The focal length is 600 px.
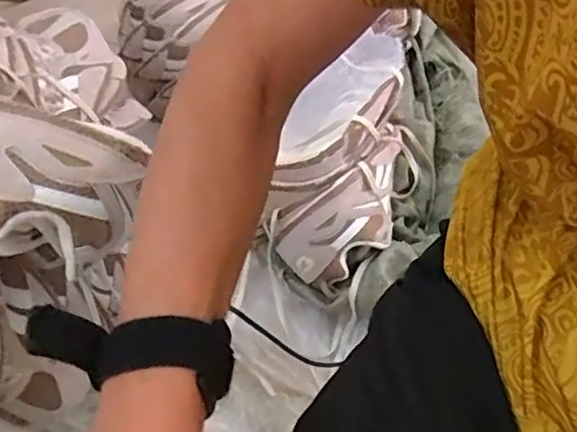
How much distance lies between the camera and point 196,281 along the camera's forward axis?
26.4 centimetres

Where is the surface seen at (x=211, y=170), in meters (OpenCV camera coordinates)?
(-0.034, -0.021, 0.279)

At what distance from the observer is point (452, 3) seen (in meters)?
0.253

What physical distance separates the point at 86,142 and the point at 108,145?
13 millimetres

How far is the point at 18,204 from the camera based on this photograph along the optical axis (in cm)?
37.7

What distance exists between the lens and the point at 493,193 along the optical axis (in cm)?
35.3

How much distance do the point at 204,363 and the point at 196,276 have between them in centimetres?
4.0

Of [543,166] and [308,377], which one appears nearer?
[543,166]

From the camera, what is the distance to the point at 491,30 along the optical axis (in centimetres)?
23.9

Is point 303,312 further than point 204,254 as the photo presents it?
Yes

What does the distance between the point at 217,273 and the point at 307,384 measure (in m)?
0.440

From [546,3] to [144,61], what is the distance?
29.15 inches

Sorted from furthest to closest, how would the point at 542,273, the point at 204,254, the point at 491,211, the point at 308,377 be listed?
1. the point at 308,377
2. the point at 491,211
3. the point at 542,273
4. the point at 204,254

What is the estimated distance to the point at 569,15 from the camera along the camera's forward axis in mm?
205

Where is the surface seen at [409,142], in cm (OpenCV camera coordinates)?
(16.7, -10.2, 82.2)

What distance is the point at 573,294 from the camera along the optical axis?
29.7cm

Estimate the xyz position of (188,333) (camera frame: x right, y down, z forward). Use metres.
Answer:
(-0.043, 0.052, 0.271)

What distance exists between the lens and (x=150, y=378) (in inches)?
9.60

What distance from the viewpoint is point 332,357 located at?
2.254 ft

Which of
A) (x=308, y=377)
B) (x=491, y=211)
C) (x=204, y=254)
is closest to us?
(x=204, y=254)

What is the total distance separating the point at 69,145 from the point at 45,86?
0.843 feet

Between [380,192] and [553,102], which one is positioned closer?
[553,102]

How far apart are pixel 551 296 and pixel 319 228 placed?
15.70 inches
